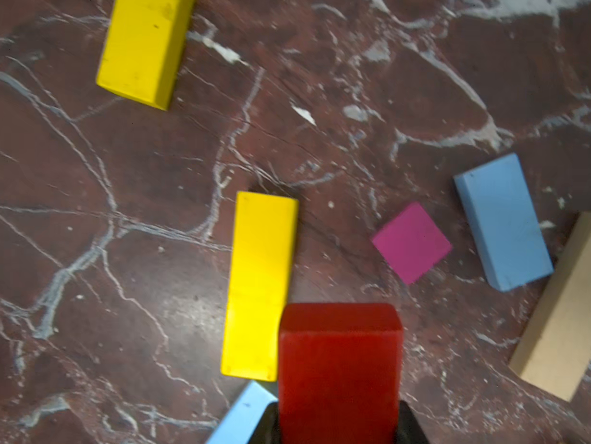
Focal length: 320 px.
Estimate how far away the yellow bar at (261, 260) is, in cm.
15.7
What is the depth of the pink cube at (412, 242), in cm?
16.0
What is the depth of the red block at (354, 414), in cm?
7.6
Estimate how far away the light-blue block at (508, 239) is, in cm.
15.4
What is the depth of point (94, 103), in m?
0.17
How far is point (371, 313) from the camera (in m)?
0.08
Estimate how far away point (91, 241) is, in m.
0.18
